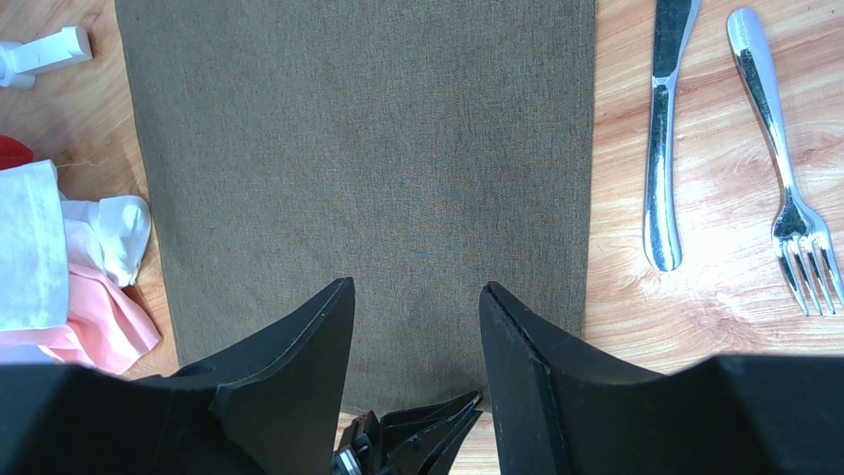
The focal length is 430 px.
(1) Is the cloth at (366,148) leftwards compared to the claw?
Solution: yes
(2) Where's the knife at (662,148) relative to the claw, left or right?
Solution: Confirmed: right.
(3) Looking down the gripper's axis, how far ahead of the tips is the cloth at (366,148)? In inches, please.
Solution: Around 7.6 in to go.
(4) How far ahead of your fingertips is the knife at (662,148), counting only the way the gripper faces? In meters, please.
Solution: Roughly 0.115 m.
